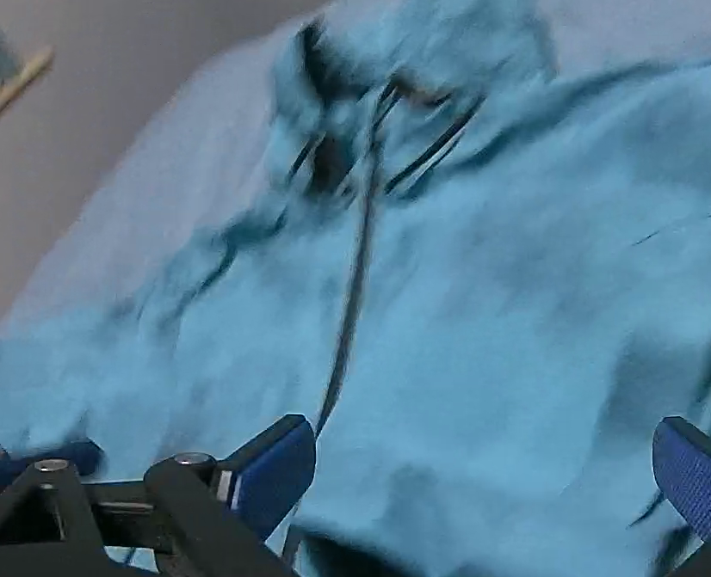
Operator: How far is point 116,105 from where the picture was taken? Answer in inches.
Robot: 86.4
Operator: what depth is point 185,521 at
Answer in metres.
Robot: 0.078
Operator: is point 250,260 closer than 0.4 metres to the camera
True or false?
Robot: false
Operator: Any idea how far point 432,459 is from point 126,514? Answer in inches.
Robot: 10.7
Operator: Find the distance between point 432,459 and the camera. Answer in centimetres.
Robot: 34.1
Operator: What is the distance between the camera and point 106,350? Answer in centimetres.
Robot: 62.1
